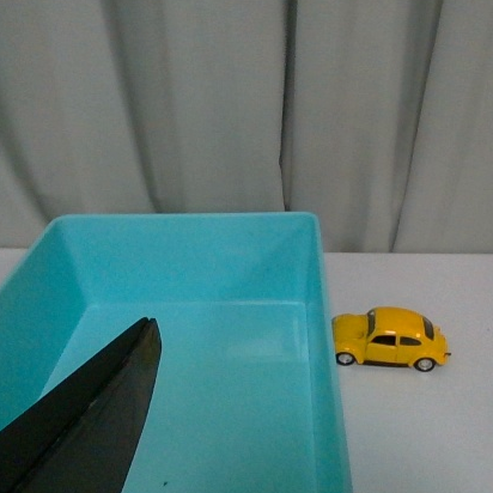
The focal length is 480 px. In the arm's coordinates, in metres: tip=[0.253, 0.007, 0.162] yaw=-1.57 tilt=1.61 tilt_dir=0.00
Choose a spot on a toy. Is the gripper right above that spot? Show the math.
Toy: at (390, 339)
Going straight down, the gripper lands: below the picture
Offset right in the picture ≈ 0.073 m
Offset up in the picture ≈ 0.232 m
Picture right, in the arm's axes = (cos(yaw), sin(yaw)) = (cos(-1.57), sin(-1.57)) = (0.001, -1.000)
Picture up, in the arm's axes = (-sin(yaw), cos(yaw)) = (1.000, 0.001)
Move = offset right × picture right + offset up × picture up = 0.073 × (0.001, -1.000) + 0.232 × (1.000, 0.001) = (0.232, -0.073) m
New position = tip + move = (0.253, 0.007) + (0.232, -0.073) = (0.485, -0.066) m
Distance to move = √(0.232² + (-0.073)²) = 0.243 m
Lined up (within 0.02 m)? 0.243 ≥ 0.02, so no
